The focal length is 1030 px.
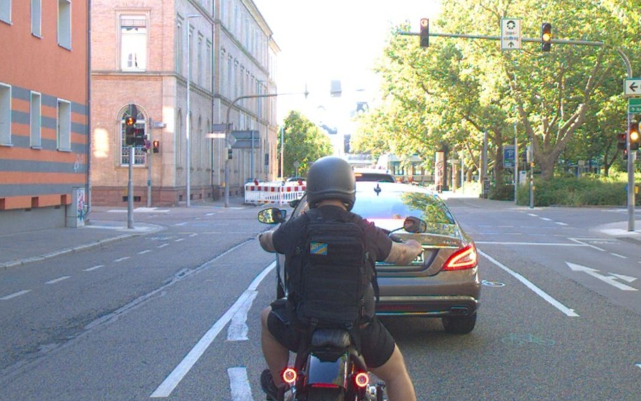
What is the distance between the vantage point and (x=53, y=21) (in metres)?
28.0

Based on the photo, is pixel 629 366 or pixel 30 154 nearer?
pixel 629 366

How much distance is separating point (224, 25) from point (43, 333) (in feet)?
172

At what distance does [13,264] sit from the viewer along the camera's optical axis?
717 inches

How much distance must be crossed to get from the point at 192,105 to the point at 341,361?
4991 centimetres

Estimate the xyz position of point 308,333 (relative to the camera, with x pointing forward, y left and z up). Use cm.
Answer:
(508, 5, -62)

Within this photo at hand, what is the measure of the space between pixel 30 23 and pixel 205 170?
105 ft

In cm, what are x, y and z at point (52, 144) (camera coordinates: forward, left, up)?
(2806, 718, 144)

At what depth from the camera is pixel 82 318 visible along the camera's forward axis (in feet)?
38.3

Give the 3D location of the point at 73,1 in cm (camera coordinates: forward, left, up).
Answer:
(2994, 709, 545)

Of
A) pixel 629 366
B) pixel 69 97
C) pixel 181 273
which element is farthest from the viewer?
pixel 69 97

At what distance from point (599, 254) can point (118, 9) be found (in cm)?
3297

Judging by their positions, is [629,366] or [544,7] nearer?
[629,366]

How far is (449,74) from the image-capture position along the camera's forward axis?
68.6 m

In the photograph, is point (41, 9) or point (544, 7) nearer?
point (41, 9)

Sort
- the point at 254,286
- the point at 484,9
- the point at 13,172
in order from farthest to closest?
the point at 484,9
the point at 13,172
the point at 254,286

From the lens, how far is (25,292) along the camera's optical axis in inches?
560

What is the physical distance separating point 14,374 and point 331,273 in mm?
4464

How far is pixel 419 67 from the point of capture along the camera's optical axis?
73.9 metres

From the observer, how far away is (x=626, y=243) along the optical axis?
25.1 meters

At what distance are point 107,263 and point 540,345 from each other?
36.5 ft

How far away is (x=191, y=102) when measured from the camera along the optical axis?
53728 mm

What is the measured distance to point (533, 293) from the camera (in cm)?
1363
